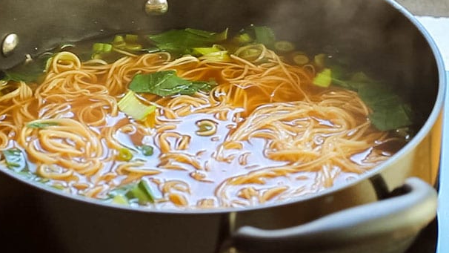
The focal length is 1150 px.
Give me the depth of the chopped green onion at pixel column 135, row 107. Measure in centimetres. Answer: 61.0 cm
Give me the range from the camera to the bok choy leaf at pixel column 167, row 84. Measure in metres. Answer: 0.630 m
